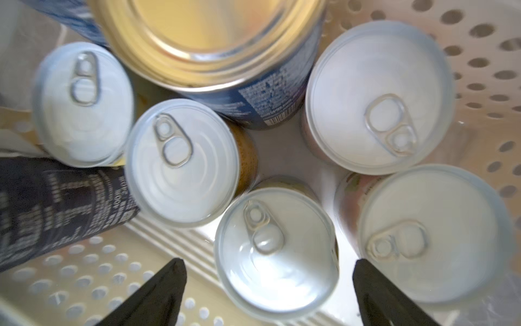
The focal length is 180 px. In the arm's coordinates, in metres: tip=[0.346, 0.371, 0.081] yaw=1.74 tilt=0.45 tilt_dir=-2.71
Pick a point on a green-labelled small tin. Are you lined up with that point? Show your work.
Green-labelled small tin: pixel (276, 248)
Going straight down, the gripper lands at: (270, 255)
Error right in the image ≈ 0.004 m
Error up in the image ≈ 0.004 m
Image right, in the arm's axes = (cos(yaw), sin(yaw)) = (cos(1.74), sin(1.74)) = (-0.168, 0.986)
Image up, in the arm's axes = (-sin(yaw), cos(yaw)) = (-0.986, -0.168)
Move = error right × image right + error up × image up = 0.004 × (-0.168, 0.986) + 0.004 × (-0.986, -0.168) = (-0.005, 0.003) m
New position = tip + move = (0.346, 0.371) + (-0.005, 0.003) = (0.341, 0.374) m
Distance to move = √((-0.005)² + 0.003²) = 0.006 m
Lined up (within 0.02 m)? 0.006 < 0.02, so yes
